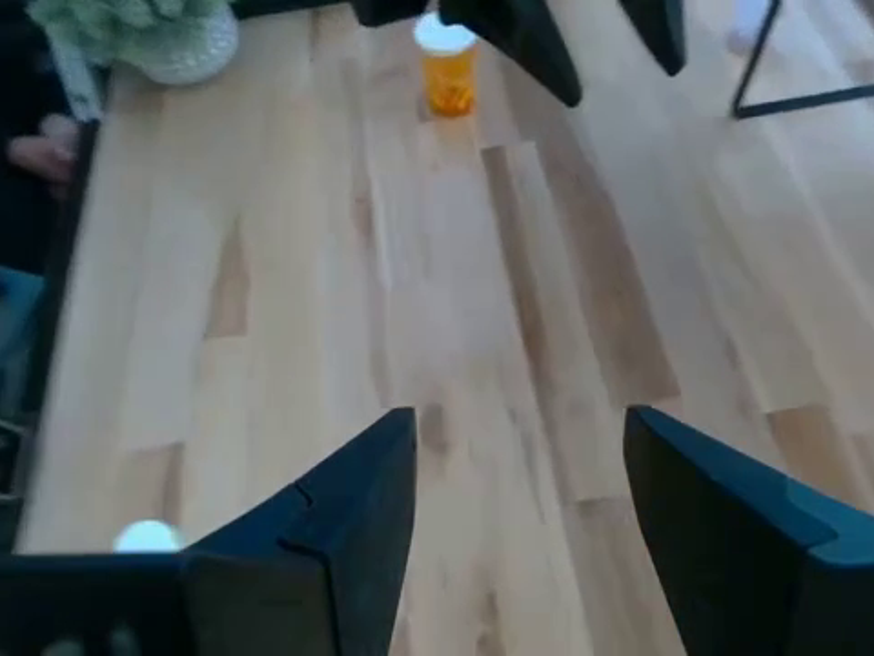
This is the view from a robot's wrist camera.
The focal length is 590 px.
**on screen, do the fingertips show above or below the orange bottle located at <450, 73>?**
In the photo, the fingertips are below the orange bottle located at <450, 73>.

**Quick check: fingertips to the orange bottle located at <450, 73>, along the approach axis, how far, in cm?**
Around 39.5 cm to go.

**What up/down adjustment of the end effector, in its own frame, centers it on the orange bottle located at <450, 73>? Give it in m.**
Move the gripper 0.081 m up.

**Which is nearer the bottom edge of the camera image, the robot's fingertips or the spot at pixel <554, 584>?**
The spot at pixel <554, 584> is nearer the bottom of the camera image than the robot's fingertips.

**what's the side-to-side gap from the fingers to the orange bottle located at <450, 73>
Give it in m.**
Looks like 0.030 m left.

